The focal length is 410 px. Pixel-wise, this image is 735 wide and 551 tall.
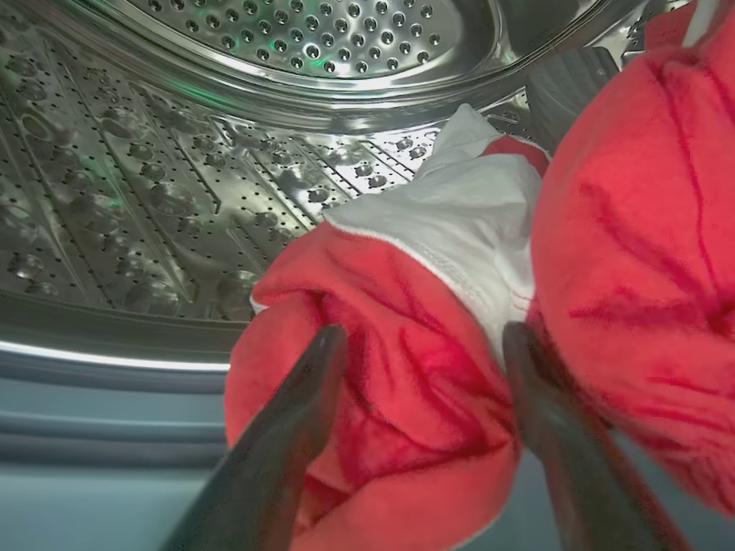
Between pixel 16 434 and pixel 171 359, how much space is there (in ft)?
0.150

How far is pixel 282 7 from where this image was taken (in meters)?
0.329

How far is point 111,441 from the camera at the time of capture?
0.128m

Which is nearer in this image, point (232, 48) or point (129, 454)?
point (129, 454)

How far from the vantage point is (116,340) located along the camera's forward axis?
156 mm

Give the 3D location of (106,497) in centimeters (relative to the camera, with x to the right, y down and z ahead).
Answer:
(-7.2, 6.2, 11.6)

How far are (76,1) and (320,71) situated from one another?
0.589 feet

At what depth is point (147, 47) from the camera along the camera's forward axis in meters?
0.346

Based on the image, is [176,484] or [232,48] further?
[232,48]

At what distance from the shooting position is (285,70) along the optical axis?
14.44 inches

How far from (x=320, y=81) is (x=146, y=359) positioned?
29.8cm

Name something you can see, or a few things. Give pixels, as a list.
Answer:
- steel drum [141,170]
- red clothes [724,253]

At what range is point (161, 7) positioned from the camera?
32.9 centimetres

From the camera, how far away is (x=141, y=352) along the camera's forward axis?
0.504 ft

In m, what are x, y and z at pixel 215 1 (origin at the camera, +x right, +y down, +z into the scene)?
(-0.113, -0.206, 0.326)

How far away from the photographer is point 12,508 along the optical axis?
11.2cm

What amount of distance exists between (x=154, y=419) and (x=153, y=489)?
0.023m
